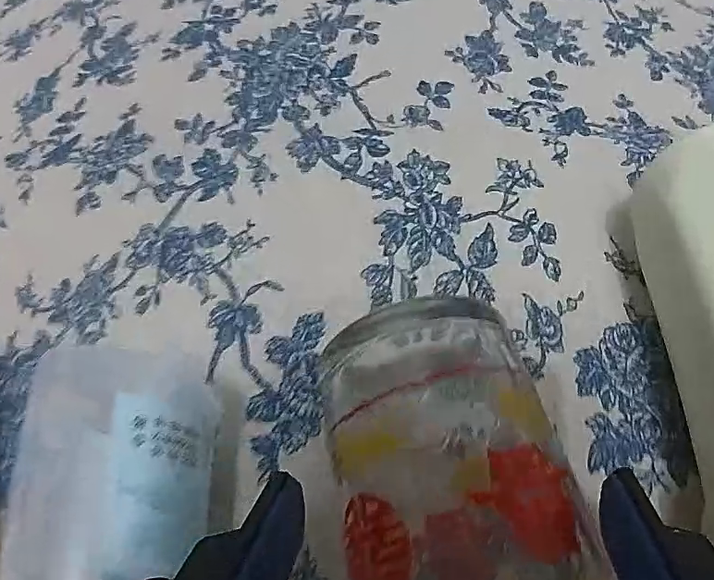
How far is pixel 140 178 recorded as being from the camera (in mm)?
225

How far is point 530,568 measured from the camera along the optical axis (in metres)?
0.095

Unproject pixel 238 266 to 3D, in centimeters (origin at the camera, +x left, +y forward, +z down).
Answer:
(4.3, 20.2, -0.9)

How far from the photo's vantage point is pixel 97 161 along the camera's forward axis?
0.233 m

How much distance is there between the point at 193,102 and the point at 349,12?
9.7cm

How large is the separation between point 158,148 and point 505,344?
0.175 metres

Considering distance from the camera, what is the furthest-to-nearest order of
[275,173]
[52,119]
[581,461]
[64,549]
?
[52,119] > [275,173] > [581,461] > [64,549]

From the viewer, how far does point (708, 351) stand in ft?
0.419

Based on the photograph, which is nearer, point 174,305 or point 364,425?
point 364,425

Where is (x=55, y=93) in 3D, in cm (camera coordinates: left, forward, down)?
(16.4, 26.2, -10.5)

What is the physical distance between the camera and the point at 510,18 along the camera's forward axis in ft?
0.904

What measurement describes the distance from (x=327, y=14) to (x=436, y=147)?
11.5 cm

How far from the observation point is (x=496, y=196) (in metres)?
0.213

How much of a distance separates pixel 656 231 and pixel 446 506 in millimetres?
111

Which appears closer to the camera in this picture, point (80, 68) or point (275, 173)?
point (275, 173)

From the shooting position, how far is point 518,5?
11.14 inches

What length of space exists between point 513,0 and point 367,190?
16.6cm

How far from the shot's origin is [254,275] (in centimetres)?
20.0

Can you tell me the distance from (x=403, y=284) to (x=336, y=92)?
104 mm

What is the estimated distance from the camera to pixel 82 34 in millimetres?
289

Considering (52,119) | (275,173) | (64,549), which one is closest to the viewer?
(64,549)

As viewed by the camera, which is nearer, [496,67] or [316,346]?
[316,346]

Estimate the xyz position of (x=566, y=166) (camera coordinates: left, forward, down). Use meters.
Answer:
(-0.085, 0.220, -0.052)
